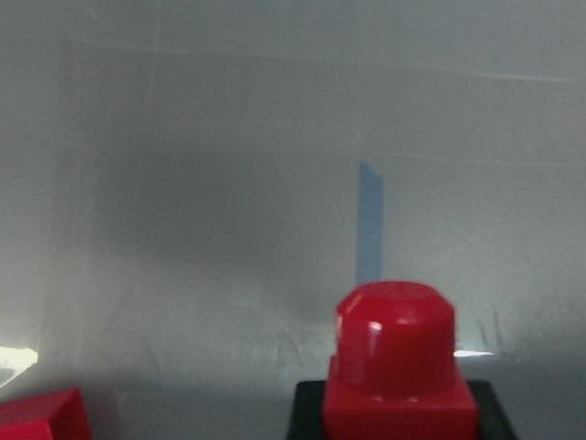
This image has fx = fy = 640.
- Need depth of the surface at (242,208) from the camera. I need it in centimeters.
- 24.8 cm
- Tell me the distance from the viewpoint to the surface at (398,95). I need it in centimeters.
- 24.4 cm
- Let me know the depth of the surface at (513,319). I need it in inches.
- 9.8 in
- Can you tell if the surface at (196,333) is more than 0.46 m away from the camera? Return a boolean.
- false
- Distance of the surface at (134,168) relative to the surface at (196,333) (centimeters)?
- 6.7 cm
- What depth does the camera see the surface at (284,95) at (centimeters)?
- 24.5 cm
